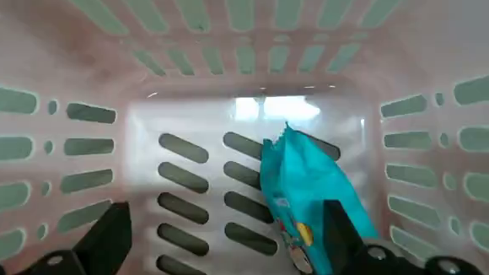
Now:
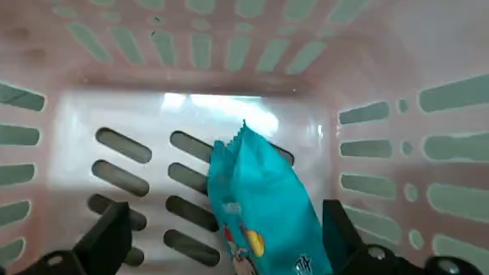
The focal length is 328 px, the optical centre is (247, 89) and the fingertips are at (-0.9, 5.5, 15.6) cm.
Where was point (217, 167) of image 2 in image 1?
[266, 164]
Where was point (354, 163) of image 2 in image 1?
[397, 154]
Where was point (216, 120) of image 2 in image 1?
[265, 119]
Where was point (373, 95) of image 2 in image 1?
[411, 89]
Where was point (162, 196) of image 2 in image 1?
[220, 192]
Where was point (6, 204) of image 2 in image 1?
[92, 204]
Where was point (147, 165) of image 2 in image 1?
[205, 165]
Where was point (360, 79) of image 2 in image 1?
[398, 74]
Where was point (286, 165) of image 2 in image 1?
[329, 161]
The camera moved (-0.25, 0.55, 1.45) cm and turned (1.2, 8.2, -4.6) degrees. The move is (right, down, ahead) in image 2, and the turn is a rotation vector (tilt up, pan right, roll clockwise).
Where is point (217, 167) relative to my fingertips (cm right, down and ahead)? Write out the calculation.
Match in image 1: (266, 164)
Lens distortion: small
Without the rotation = (266, 164) rotated by (-1.2, -8.2, 4.6) degrees = (213, 171)
Parallax in x = 213 - 217 = -4 px, too small to triangulate
Depth ≈ 16.3 cm
Right of the camera = (x - centre x) · depth / focal length = (217 - 247) · 16.3 / 328 = -1.5 cm
Down from the camera = (y - centre y) · depth / focal length = (167 - 89) · 16.3 / 328 = 3.9 cm
From the fingertips = (right, down, depth) - fingertips = (-1.5, 3.9, 16.3) - (-0.9, 5.5, 15.6) = (-0.6, -1.6, 0.7) cm
If I closed now, would that point be between the fingertips? maybe
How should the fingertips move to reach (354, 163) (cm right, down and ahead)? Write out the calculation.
Match in image 1: (397, 154)
Lens distortion: small, but the point shifts too little to triangulate reliably
Depth ≈ 15.7 cm
Right of the camera = (x - centre x) · depth / focal length = (354 - 247) · 15.7 / 328 = 5.1 cm
Down from the camera = (y - centre y) · depth / focal length = (163 - 89) · 15.7 / 328 = 3.5 cm
From the fingertips = (right, down, depth) - fingertips = (5.1, 3.5, 15.7) - (-0.9, 5.5, 15.6) = (6.0, -2.0, 0.1) cm
If I closed now, would that point be between the fingertips? no
